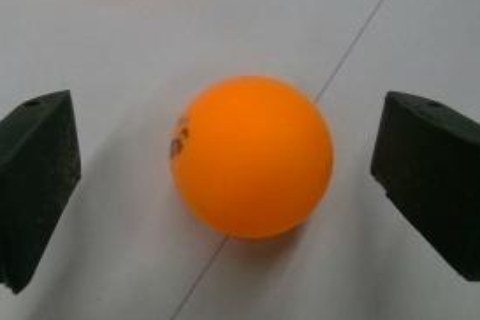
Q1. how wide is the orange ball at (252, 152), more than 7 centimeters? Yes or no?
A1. no

